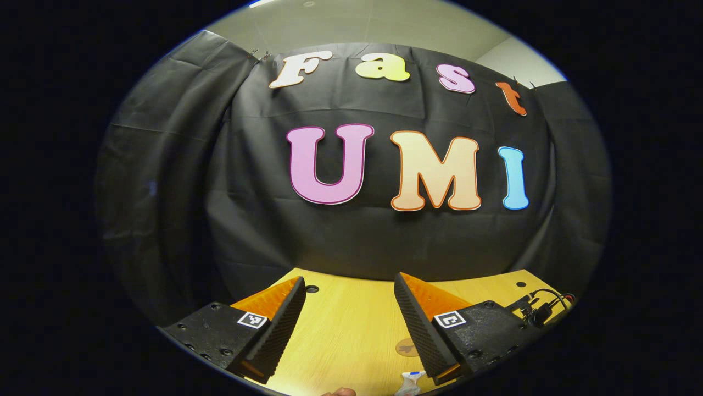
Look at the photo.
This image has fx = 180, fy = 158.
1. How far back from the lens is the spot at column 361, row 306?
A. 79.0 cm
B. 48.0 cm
B
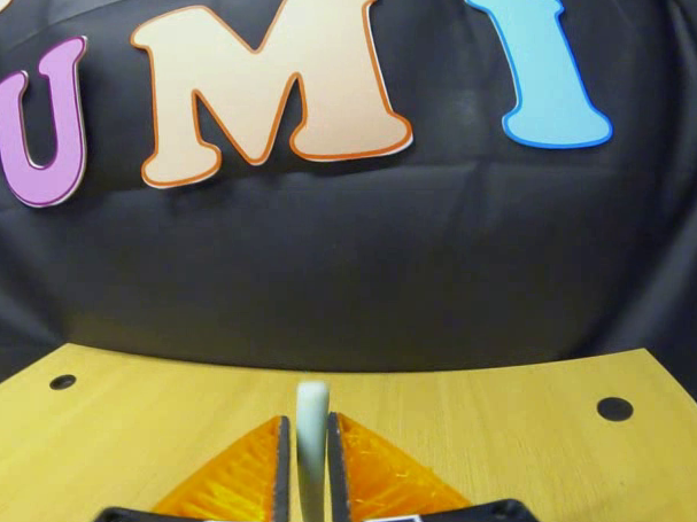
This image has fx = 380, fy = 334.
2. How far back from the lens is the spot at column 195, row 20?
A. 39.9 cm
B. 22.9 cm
A
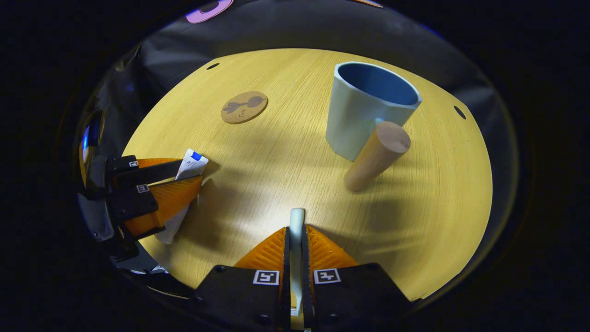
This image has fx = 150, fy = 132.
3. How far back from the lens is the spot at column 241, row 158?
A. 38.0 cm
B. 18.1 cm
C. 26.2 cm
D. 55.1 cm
B
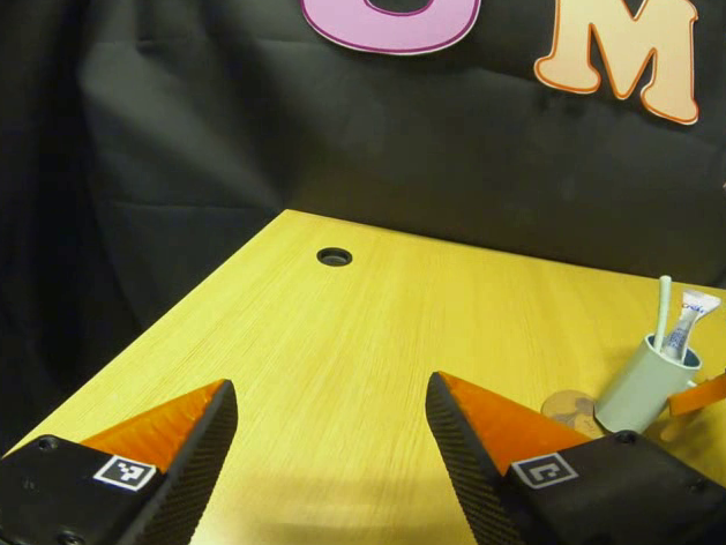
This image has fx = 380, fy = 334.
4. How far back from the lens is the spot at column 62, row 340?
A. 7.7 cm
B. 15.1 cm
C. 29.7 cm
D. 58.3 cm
D
